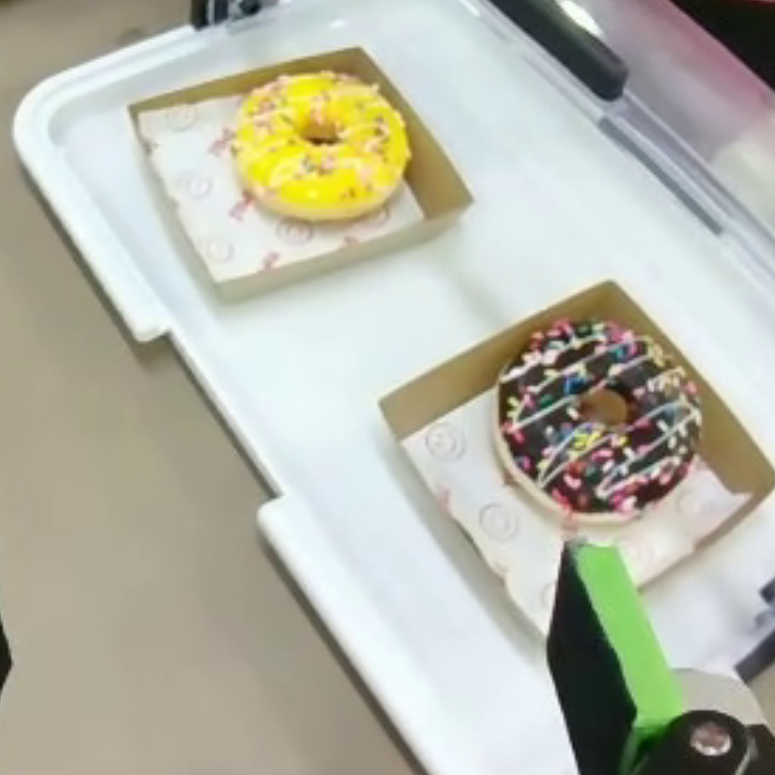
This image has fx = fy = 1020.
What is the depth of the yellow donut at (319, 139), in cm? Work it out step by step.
Actual size ≈ 9.1 cm
Edges: (232, 147), (407, 147)
Size in the image = 407 - 232 = 175 px
Distance from the camera = focal length × actual size / size in the image = 1020 × 9.1 / 175 = 53.0 cm
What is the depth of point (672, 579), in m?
0.391
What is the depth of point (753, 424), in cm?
46.4
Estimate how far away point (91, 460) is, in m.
0.452
